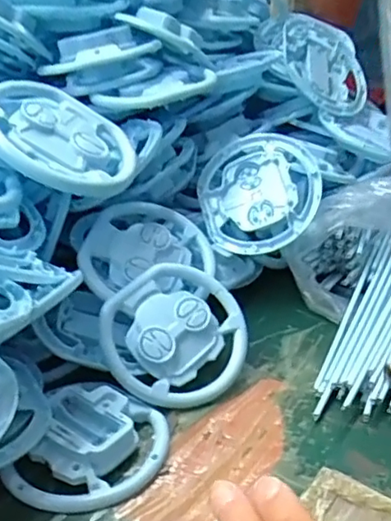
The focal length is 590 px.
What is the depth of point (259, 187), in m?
0.489
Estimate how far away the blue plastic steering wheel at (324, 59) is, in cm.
57.8
